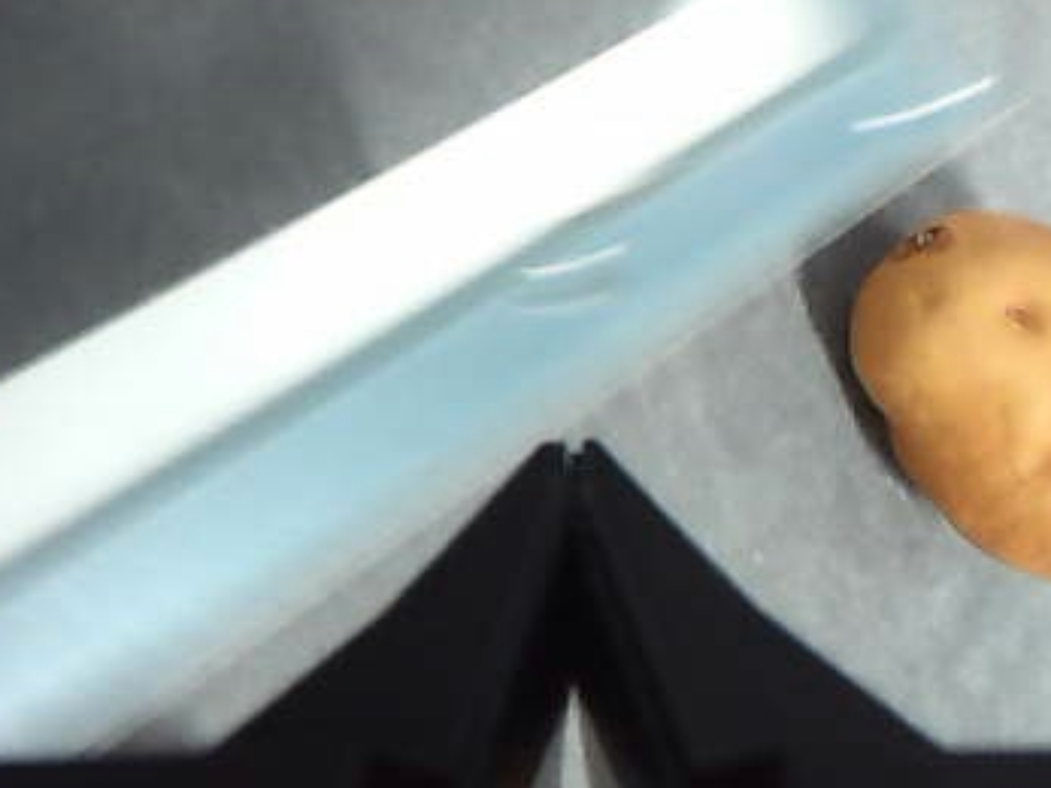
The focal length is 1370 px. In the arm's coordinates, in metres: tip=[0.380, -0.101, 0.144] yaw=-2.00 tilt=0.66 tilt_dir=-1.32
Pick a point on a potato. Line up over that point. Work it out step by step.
Potato: at (1007, 353)
Spot straight below the gripper: (168, 409)
Error right in the picture ≈ 0.164 m
Error up in the picture ≈ 0.006 m
Picture right, in the arm's axes = (cos(yaw), sin(yaw)) = (cos(-2.00), sin(-2.00)) = (-0.416, -0.909)
Picture up, in the arm's axes = (-sin(yaw), cos(yaw)) = (0.909, -0.416)
Move = error right × picture right + error up × picture up = 0.164 × (-0.416, -0.909) + 0.006 × (0.909, -0.416) = (-0.063, -0.152) m
Goal = tip + move = (0.380, -0.101) + (-0.063, -0.152) = (0.317, -0.253) m
Distance to move = √((-0.063)² + (-0.152)²) = 0.165 m
Lined up already (within 0.02 m)? 0.165 ≥ 0.02, so no
